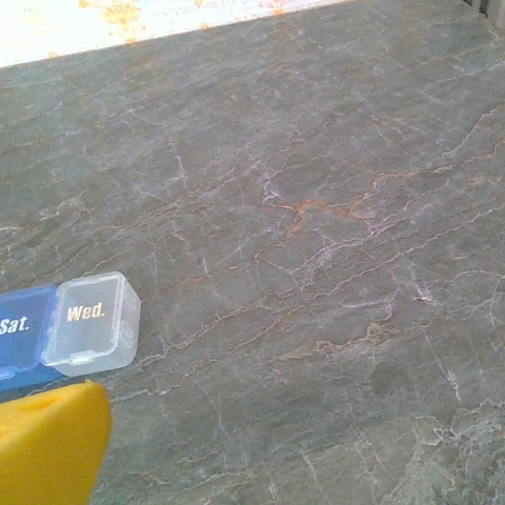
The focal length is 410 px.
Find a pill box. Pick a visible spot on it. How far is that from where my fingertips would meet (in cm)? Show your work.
Where the fingertips would meet: at (316, 403), depth ~ 9.3 cm
Pill box: at (96, 315), depth ~ 16.5 cm
Forward = object depth - fingertip depth = 16.5 - 9.3 = 7.2 cm
Right of the fingertips ~ -8.8 cm
Down from the fingertips ~ -0.9 cm
Distance = sqrt(forward**2 + right**2 + down**2) = sqrt(7.2**2 + (-8.8)**2 + (-0.9)**2) = 11.4 cm
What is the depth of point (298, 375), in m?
0.166
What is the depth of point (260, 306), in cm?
18.8
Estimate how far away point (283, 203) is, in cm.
22.9
